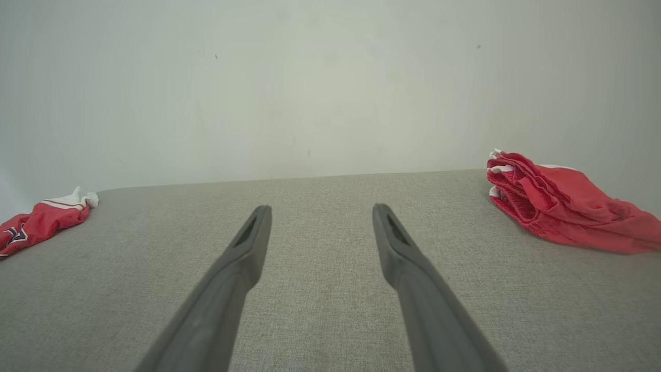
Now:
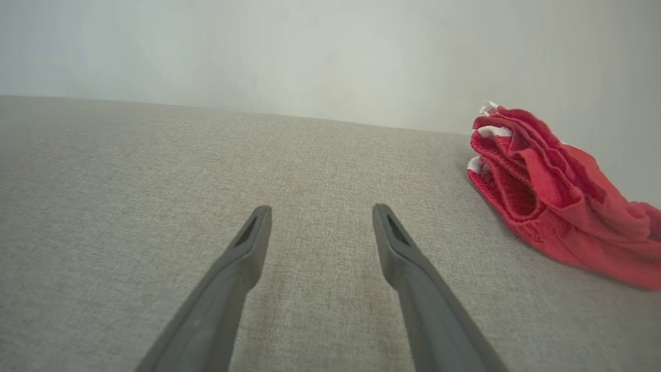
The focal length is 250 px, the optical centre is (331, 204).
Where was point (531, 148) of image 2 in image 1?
[525, 177]
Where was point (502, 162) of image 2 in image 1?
[510, 188]
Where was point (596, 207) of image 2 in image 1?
[568, 206]
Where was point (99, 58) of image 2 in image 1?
[196, 153]
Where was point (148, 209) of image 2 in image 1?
[303, 245]
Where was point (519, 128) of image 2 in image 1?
[516, 165]
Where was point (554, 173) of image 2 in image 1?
[541, 190]
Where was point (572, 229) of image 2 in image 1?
[561, 222]
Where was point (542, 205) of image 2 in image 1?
[538, 211]
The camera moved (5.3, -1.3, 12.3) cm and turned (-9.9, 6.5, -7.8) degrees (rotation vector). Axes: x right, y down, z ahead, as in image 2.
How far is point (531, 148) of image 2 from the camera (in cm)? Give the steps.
Match in image 1: (525, 177)
Lens distortion: small
Without the rotation = (525, 177) rotated by (9.9, -6.5, 7.8) degrees = (492, 160)
Disparity in x = 492 - 531 = -39 px
Pixels from centre = 492 - 331 = 161 px
Depth = (focal length * move right - pixels from centre * move ahead) / disparity = (250 * 5.3 - 161 * 12.3) / (-39) = (1325 - 1980.3) / (-39) = -655.3 / (-39) = 16.8 cm
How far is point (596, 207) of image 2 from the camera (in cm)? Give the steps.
Match in image 1: (568, 206)
Lens distortion: too large to triangulate
Depth: about 13.3 cm
